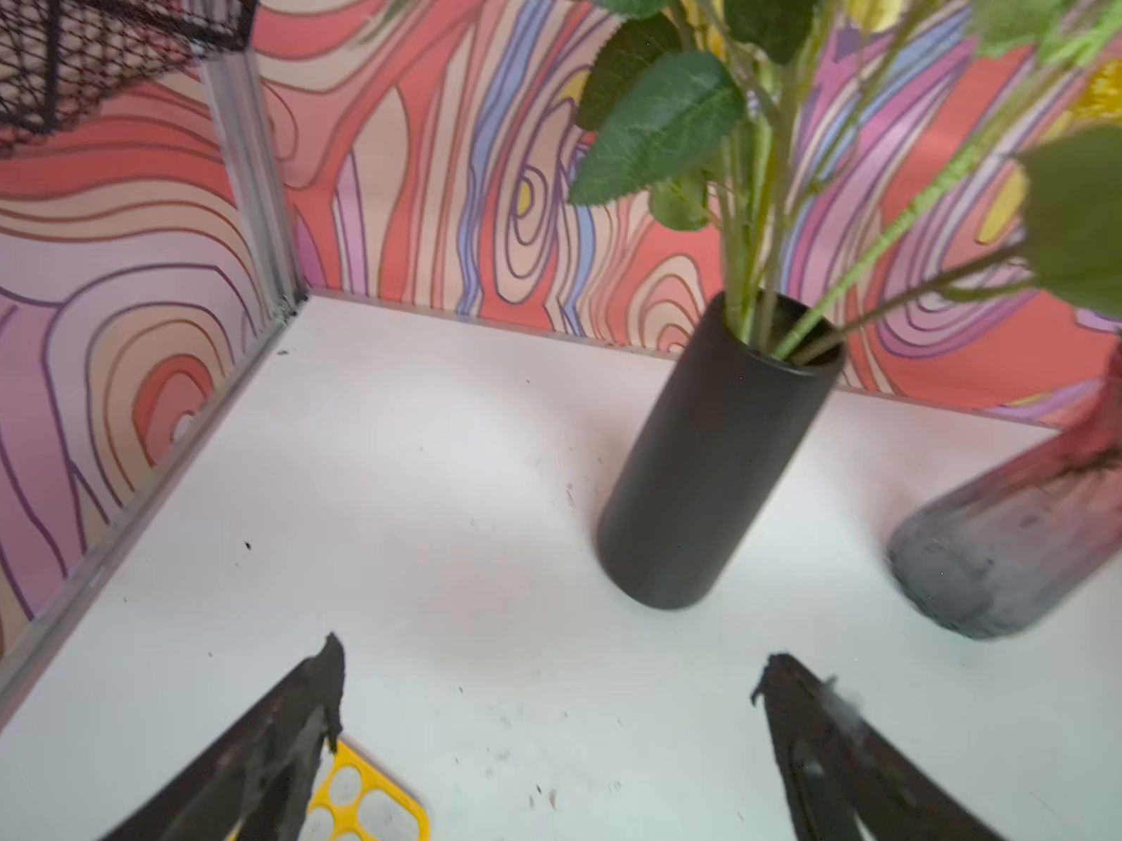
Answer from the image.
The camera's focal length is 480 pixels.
Operator: What would you say the width of the black vase at (737, 404) is?
Robot: Just about 7.9 centimeters.
